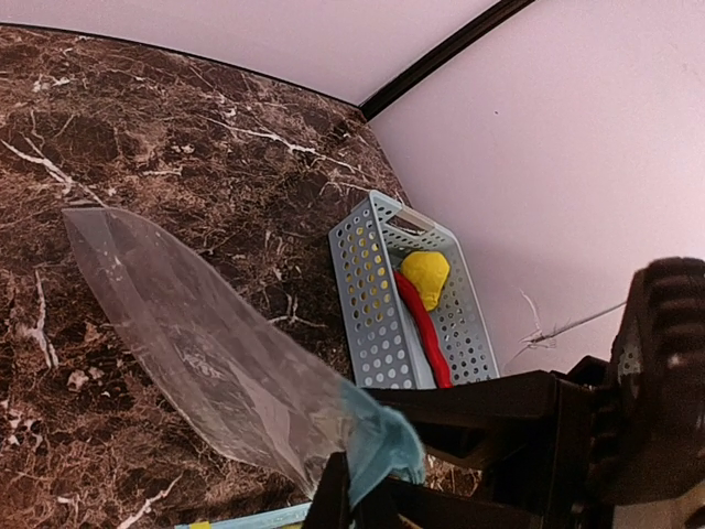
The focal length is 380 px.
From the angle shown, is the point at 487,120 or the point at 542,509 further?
the point at 487,120

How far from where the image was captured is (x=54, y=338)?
0.661ft

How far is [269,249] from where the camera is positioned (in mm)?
390

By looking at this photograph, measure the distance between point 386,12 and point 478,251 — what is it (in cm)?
48.0

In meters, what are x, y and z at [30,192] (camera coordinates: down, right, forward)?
(-0.058, -0.244, 0.221)

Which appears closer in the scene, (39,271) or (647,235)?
(39,271)

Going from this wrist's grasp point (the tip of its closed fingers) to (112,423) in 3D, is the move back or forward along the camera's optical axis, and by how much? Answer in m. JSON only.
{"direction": "forward", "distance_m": 0.116}

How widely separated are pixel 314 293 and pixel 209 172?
172mm

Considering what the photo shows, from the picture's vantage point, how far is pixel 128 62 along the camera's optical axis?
343mm

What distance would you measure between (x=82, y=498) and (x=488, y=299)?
717 mm

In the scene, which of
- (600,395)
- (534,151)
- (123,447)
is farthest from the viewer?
(534,151)

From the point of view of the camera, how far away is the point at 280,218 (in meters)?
0.423

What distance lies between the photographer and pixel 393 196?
0.668 metres

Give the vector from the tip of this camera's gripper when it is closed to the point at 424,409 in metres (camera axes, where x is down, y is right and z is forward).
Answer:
(-0.005, 0.025, 0.029)

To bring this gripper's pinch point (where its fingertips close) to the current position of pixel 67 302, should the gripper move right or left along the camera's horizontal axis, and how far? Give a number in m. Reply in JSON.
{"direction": "left", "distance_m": 0.198}

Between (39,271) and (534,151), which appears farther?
(534,151)

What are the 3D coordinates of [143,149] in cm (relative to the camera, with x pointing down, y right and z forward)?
(-11.3, -19.4, 32.1)

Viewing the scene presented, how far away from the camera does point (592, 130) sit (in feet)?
1.810

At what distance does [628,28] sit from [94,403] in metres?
0.920

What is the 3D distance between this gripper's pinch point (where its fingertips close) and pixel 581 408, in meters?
0.080

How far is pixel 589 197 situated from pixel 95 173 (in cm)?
72.5

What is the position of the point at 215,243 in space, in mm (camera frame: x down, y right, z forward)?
(-22, -120, 342)

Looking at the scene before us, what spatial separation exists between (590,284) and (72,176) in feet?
2.514

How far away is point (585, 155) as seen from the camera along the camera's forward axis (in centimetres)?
56.8

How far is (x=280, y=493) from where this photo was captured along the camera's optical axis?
0.272 m

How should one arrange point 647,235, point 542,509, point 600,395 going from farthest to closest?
point 647,235 → point 600,395 → point 542,509

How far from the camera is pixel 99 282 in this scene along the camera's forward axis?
243 mm
